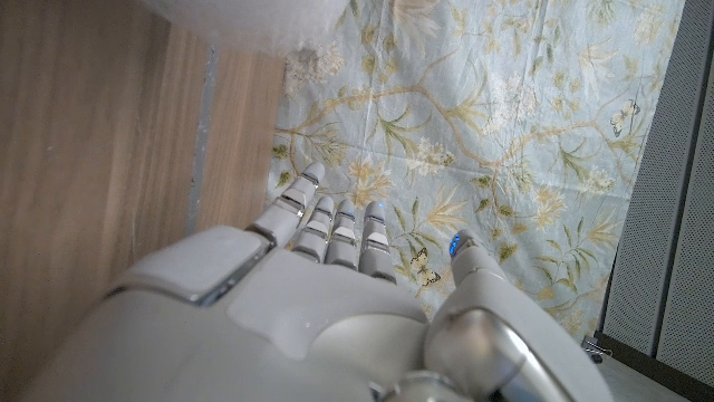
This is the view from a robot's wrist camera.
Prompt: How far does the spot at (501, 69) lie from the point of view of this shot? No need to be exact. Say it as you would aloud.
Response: Fifty-one centimetres.

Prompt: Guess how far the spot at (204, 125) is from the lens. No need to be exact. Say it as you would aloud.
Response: Twenty-two centimetres.

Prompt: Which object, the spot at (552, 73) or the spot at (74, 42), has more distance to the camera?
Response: The spot at (552, 73).

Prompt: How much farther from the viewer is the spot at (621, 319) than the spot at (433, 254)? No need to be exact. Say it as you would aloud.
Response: Fifty-four centimetres.

